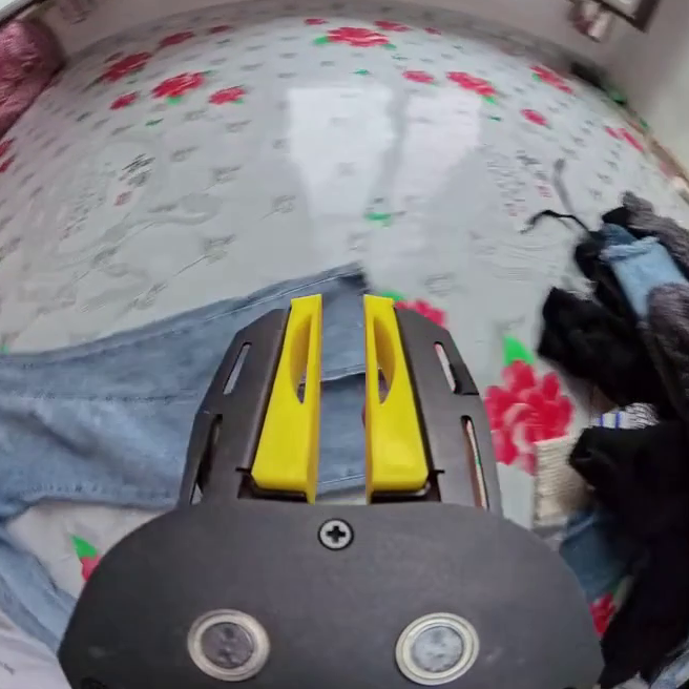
Locate any jeans and estimate the distance from the camera (cm). (Use "None" if it's out of view.)
Answer: column 103, row 412, 31.0 cm
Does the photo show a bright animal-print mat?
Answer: No.
